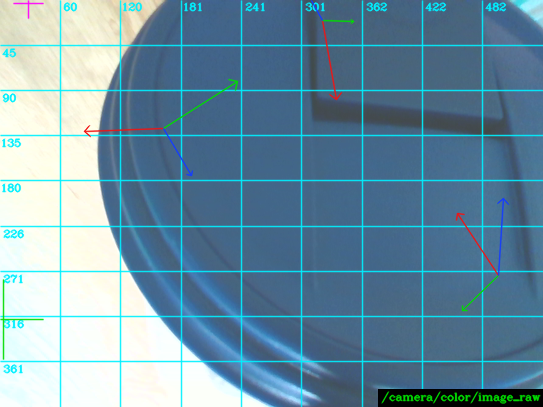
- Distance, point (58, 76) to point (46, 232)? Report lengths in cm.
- 11.8 centimetres.
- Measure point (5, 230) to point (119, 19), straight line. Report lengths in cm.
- 16.3 centimetres.
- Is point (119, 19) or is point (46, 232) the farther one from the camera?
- Point (46, 232).
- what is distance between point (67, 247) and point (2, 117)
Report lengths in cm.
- 11.1 centimetres.
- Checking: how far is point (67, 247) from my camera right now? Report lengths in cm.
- 37.9 centimetres.
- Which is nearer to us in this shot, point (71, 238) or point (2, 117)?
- Point (2, 117).
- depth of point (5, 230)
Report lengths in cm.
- 35.0 centimetres.
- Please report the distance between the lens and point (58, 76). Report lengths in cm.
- 30.5 centimetres.
